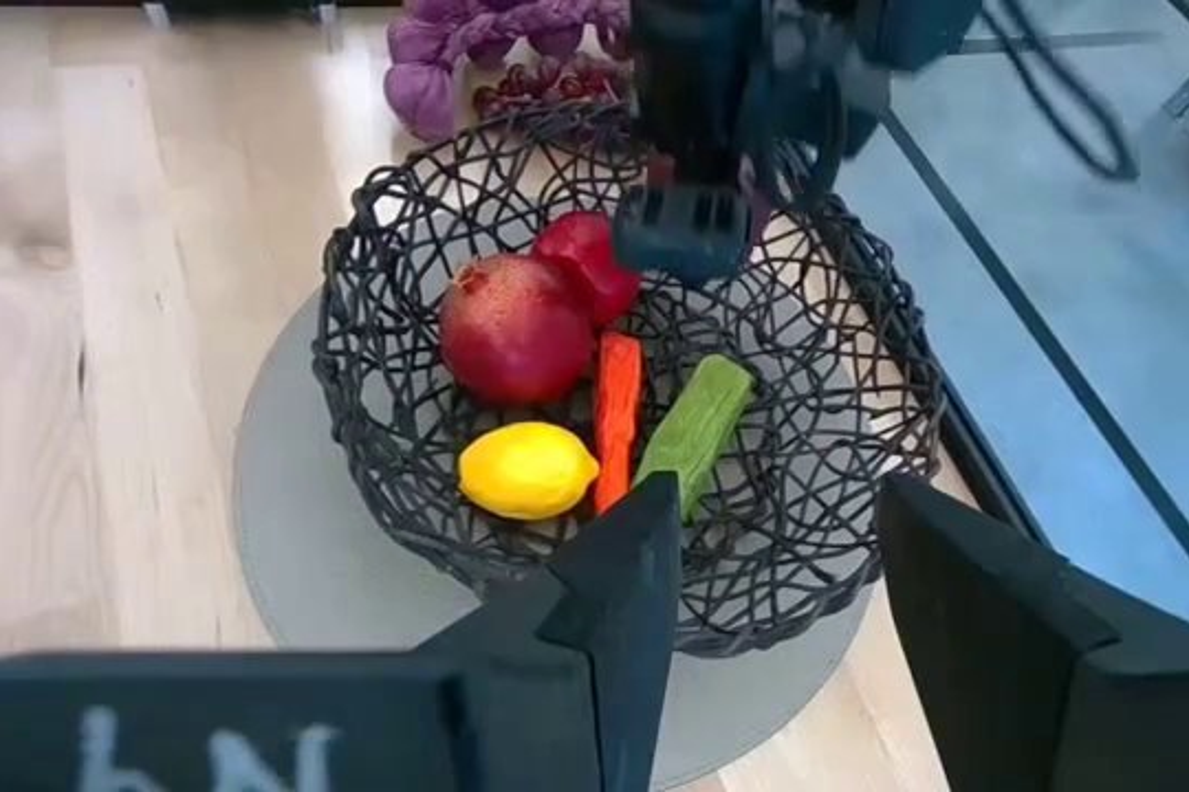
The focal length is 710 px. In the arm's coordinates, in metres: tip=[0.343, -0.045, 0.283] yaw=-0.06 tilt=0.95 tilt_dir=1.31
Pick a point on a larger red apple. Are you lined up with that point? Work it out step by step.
Larger red apple: at (518, 326)
Where the gripper would land, going straight down: (565, 738)
Error right in the image ≈ -0.051 m
Error up in the image ≈ 0.181 m
Image right, in the arm's axes = (cos(yaw), sin(yaw)) = (cos(-0.06), sin(-0.06)) = (0.998, -0.060)
Image up, in the arm's axes = (-sin(yaw), cos(yaw)) = (0.060, 0.998)
Move = error right · image right + error up · image up = -0.051 · (0.998, -0.060) + 0.181 · (0.060, 0.998) = (-0.040, 0.184) m
Target = tip + move = (0.343, -0.045) + (-0.040, 0.184) = (0.303, 0.139) m
Distance to move = √((-0.040)² + 0.184²) = 0.188 m
Lined up (within 0.02 m)? 0.188 ≥ 0.02, so no
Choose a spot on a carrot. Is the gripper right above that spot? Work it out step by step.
Carrot: at (619, 414)
Where the gripper would land, going straight down: (565, 738)
Error right in the image ≈ 0.009 m
Error up in the image ≈ 0.161 m
Image right, in the arm's axes = (cos(yaw), sin(yaw)) = (cos(-0.06), sin(-0.06)) = (0.998, -0.060)
Image up, in the arm's axes = (-sin(yaw), cos(yaw)) = (0.060, 0.998)
Move = error right · image right + error up · image up = 0.009 · (0.998, -0.060) + 0.161 · (0.060, 0.998) = (0.019, 0.160) m
Target = tip + move = (0.343, -0.045) + (0.019, 0.160) = (0.362, 0.115) m
Distance to move = √(0.019² + 0.160²) = 0.161 m
Lined up (within 0.02 m)? 0.161 ≥ 0.02, so no
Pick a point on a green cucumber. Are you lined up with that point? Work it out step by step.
Green cucumber: at (690, 432)
Where the gripper would land, going straight down: (565, 738)
Error right in the image ≈ 0.048 m
Error up in the image ≈ 0.150 m
Image right, in the arm's axes = (cos(yaw), sin(yaw)) = (cos(-0.06), sin(-0.06)) = (0.998, -0.060)
Image up, in the arm's axes = (-sin(yaw), cos(yaw)) = (0.060, 0.998)
Move = error right · image right + error up · image up = 0.048 · (0.998, -0.060) + 0.150 · (0.060, 0.998) = (0.057, 0.147) m
Target = tip + move = (0.343, -0.045) + (0.057, 0.147) = (0.400, 0.102) m
Distance to move = √(0.057² + 0.147²) = 0.158 m
Lined up (within 0.02 m)? 0.158 ≥ 0.02, so no
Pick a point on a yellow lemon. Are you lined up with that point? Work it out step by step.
Yellow lemon: at (527, 467)
Where the gripper would land, going straight down: (565, 738)
Error right in the image ≈ -0.037 m
Error up in the image ≈ 0.116 m
Image right, in the arm's axes = (cos(yaw), sin(yaw)) = (cos(-0.06), sin(-0.06)) = (0.998, -0.060)
Image up, in the arm's axes = (-sin(yaw), cos(yaw)) = (0.060, 0.998)
Move = error right · image right + error up · image up = -0.037 · (0.998, -0.060) + 0.116 · (0.060, 0.998) = (-0.030, 0.118) m
Target = tip + move = (0.343, -0.045) + (-0.030, 0.118) = (0.313, 0.073) m
Distance to move = √((-0.030)² + 0.118²) = 0.122 m
Lined up (within 0.02 m)? 0.122 ≥ 0.02, so no
